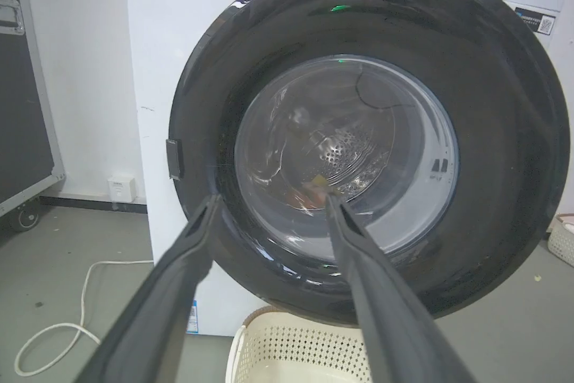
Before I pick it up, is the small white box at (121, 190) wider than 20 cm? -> No.
